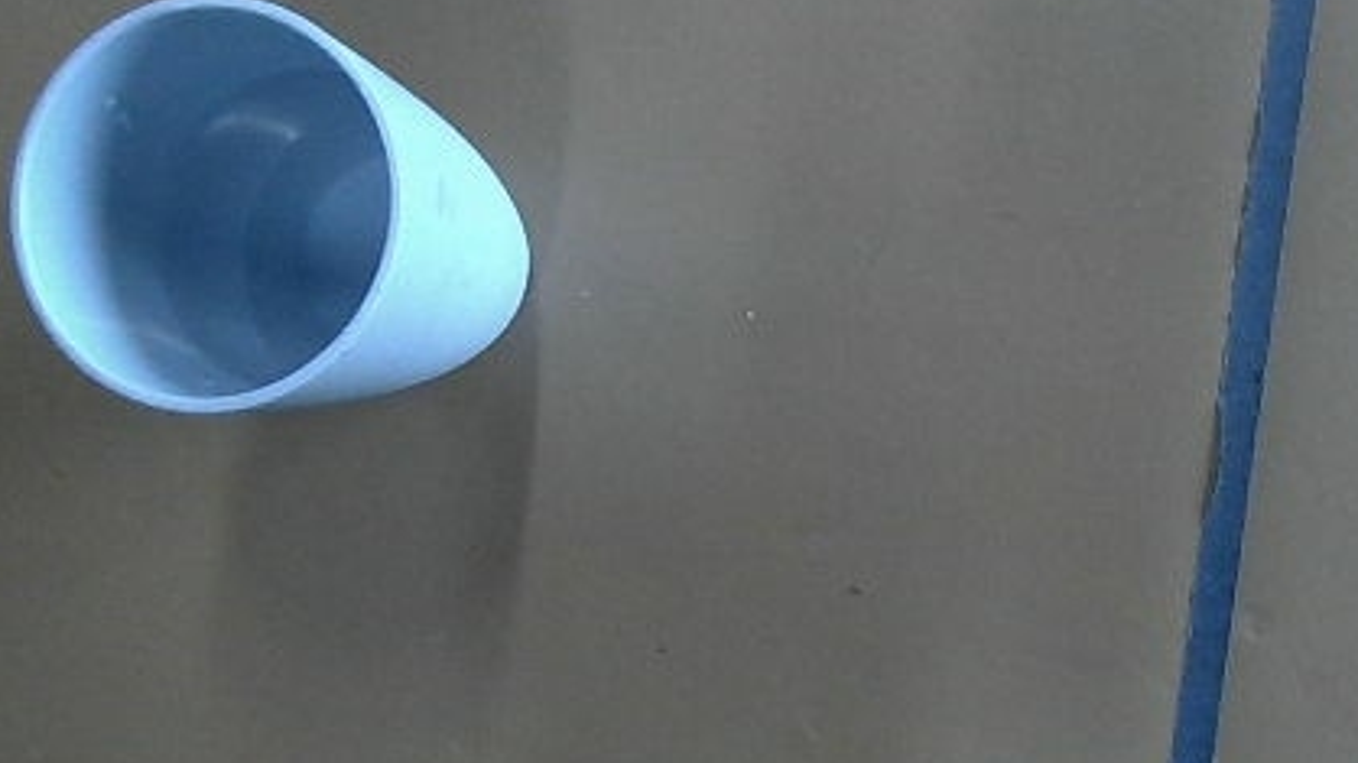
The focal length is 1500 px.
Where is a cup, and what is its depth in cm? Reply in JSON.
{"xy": [255, 228], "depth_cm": 35.6}
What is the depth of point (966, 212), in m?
0.373
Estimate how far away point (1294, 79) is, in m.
0.366
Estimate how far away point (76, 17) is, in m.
0.400
